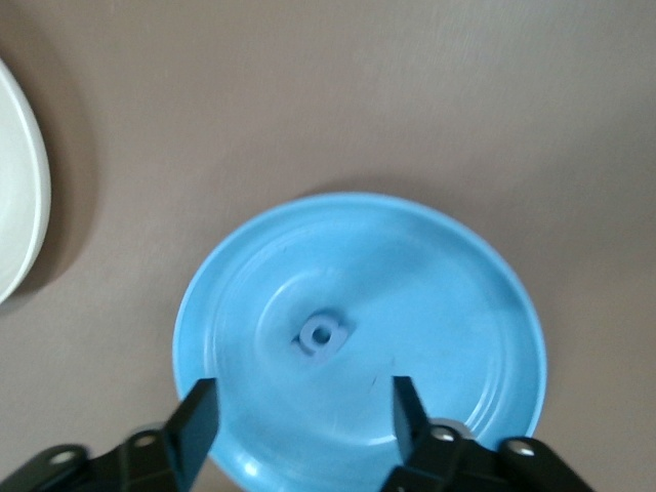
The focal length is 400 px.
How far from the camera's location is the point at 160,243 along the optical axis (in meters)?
0.235

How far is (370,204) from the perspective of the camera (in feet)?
0.634

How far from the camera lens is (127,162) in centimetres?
22.6

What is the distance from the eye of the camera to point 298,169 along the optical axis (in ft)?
0.706

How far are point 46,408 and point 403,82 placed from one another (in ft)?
1.035

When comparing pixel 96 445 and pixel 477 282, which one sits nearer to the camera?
pixel 477 282

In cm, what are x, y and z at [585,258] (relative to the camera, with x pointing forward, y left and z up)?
(20.8, -13.5, -0.6)

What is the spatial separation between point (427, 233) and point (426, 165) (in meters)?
0.036

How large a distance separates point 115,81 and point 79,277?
0.121 meters

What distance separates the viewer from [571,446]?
23.5 cm

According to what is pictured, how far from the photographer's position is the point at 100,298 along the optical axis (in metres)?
0.250

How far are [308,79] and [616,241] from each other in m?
0.180

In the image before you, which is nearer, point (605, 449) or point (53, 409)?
point (605, 449)

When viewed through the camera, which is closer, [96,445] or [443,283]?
[443,283]

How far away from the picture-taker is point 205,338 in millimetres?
223

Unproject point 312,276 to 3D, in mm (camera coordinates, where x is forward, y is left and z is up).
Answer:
(219, 10, -16)

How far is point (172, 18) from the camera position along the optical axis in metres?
0.204
